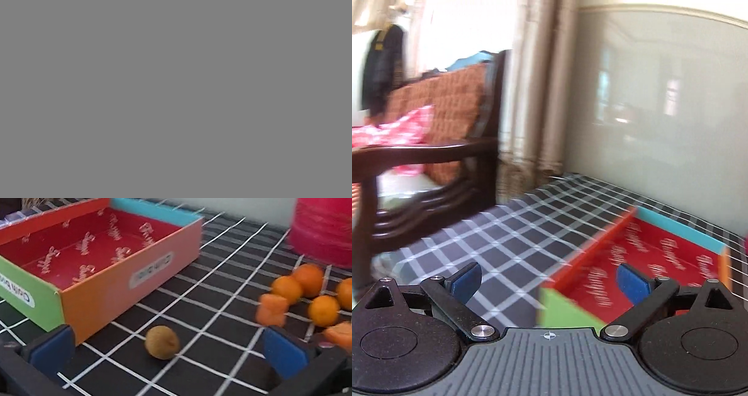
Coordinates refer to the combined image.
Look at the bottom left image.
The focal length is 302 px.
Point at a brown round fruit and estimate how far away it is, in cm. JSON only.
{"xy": [163, 342], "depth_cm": 22.0}
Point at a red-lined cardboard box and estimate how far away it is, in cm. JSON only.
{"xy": [93, 261], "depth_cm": 37.1}
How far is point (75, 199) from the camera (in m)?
0.642
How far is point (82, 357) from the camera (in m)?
0.223
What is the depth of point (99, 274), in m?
0.233
